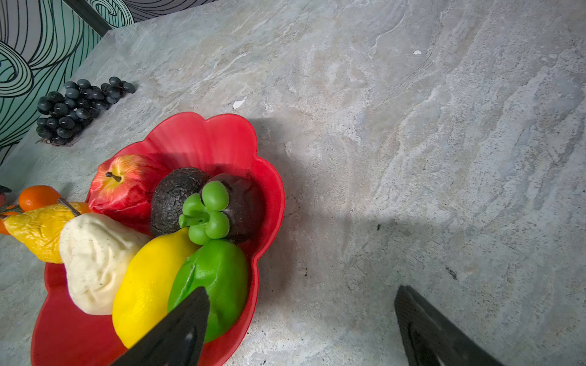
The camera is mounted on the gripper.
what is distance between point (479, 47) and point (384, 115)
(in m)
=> approx. 0.132 m
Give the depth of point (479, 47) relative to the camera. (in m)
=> approx. 0.234 m
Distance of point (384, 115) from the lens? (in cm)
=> approx. 23.0 cm
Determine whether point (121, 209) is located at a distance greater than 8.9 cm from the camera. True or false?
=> true
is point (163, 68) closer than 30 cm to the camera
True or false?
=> false
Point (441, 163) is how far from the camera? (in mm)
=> approx. 193 mm
